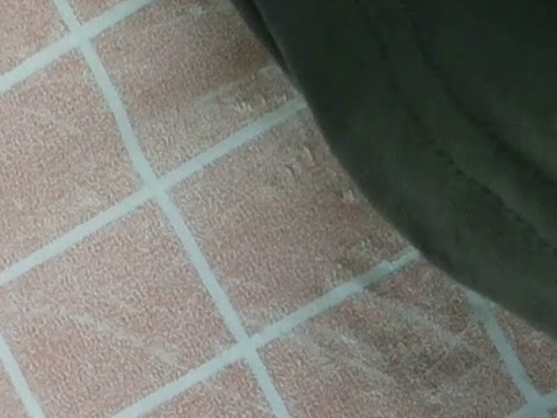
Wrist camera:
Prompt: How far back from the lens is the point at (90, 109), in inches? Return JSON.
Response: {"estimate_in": 11}

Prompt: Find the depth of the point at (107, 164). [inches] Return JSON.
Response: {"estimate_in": 11}

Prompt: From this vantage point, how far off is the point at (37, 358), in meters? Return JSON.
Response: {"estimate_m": 0.28}

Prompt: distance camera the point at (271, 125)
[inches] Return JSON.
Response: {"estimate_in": 10}

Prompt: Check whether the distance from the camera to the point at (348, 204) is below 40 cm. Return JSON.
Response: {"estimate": true}

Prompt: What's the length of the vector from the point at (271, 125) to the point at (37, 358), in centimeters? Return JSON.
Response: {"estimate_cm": 7}

